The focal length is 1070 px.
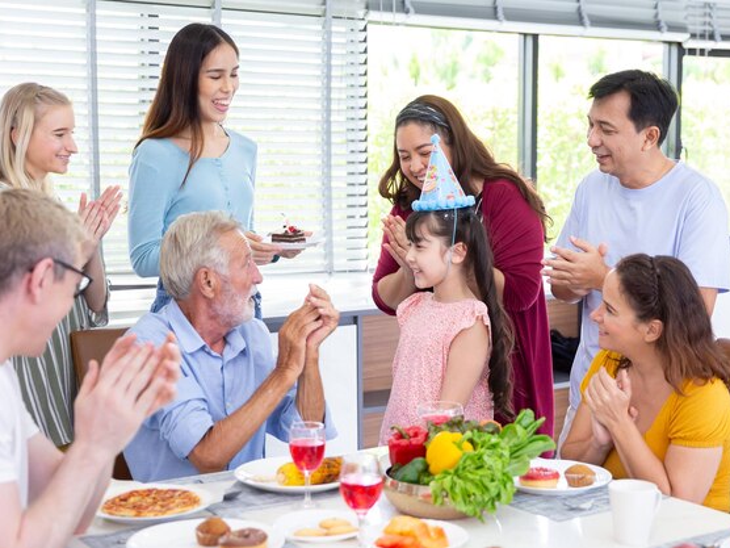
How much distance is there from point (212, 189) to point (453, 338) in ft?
2.82

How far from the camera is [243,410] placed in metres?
2.33

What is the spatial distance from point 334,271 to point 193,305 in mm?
1970

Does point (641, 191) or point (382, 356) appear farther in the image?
point (382, 356)

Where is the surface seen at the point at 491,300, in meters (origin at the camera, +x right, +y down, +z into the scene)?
(0.33, 0.07, 2.76)

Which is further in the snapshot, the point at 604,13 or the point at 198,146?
the point at 604,13

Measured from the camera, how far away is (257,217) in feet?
14.0

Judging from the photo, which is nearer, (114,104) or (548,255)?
(114,104)

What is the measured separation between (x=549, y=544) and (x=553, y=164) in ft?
11.7

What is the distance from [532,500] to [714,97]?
4.10m

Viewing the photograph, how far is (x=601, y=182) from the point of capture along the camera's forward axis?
3.04 m

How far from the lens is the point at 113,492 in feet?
6.57

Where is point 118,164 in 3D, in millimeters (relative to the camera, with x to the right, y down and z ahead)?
(-909, -402, 3961)

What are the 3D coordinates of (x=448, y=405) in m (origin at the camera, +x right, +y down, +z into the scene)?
(0.16, 0.25, 2.06)

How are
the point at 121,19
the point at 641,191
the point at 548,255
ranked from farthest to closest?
the point at 548,255, the point at 121,19, the point at 641,191

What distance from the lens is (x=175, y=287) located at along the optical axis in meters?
2.49

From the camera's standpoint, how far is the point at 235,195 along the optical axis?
124 inches

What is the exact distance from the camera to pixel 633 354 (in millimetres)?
2338

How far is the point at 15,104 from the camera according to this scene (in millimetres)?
3093

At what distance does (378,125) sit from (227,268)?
2.24 meters

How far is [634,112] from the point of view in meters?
2.88

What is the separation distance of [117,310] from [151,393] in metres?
2.32

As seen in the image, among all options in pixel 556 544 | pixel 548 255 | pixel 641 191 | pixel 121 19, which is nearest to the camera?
pixel 556 544
